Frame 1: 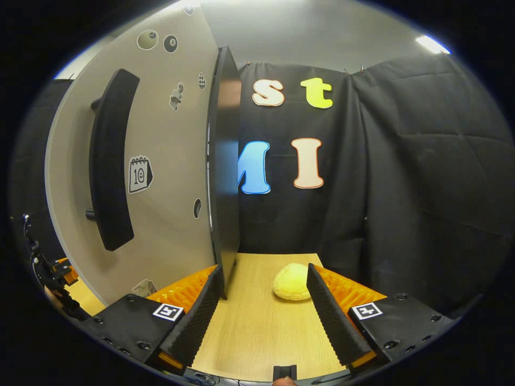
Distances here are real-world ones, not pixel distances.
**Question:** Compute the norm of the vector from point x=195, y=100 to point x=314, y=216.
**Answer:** Approximately 78.2 centimeters

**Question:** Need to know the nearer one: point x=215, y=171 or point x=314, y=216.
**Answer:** Point x=215, y=171

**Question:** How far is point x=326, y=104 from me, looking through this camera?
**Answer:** Approximately 79.2 centimeters

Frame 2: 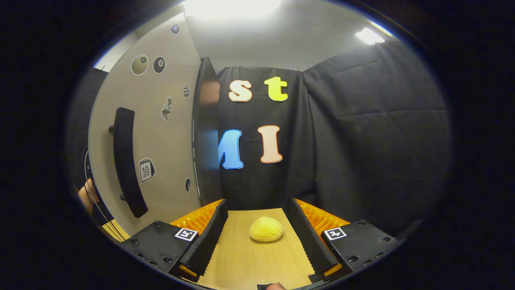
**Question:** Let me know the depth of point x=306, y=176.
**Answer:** Approximately 84.9 centimeters

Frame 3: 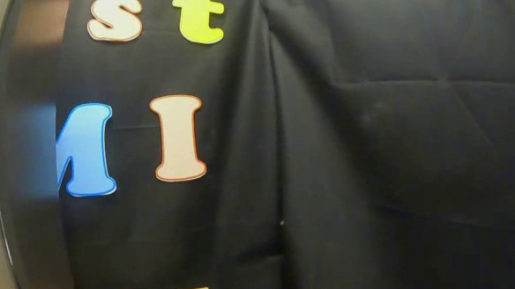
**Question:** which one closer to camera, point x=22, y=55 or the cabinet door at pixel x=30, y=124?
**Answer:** Point x=22, y=55

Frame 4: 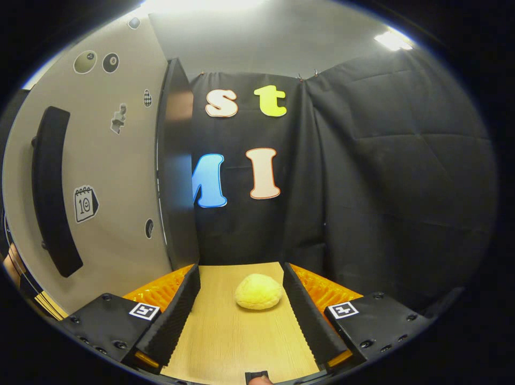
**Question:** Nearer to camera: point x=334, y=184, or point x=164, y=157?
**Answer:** Point x=164, y=157

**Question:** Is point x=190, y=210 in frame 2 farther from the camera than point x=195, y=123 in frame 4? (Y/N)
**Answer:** N

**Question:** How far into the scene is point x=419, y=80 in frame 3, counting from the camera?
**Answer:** Approximately 70.0 centimeters

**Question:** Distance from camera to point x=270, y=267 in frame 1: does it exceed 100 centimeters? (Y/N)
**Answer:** N

